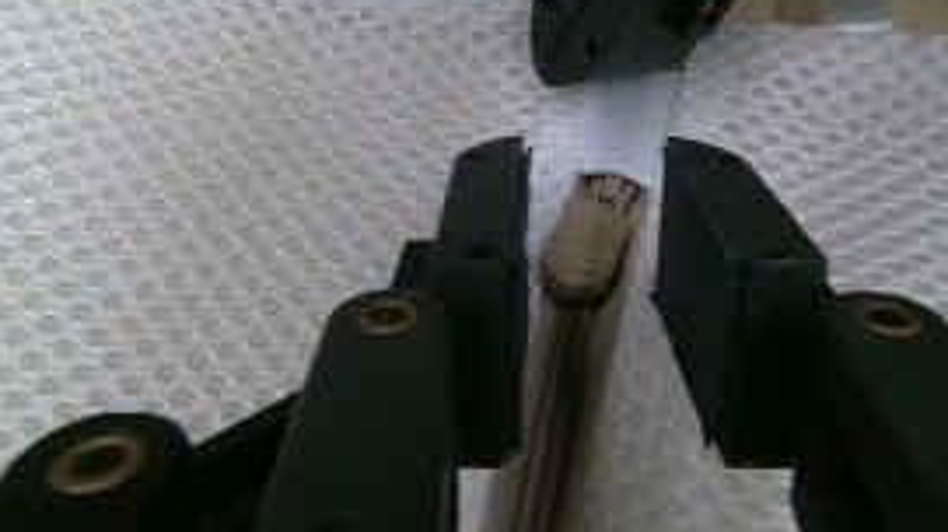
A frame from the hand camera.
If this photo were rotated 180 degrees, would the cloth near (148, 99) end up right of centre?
yes
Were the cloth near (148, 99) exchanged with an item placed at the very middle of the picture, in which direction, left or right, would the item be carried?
left
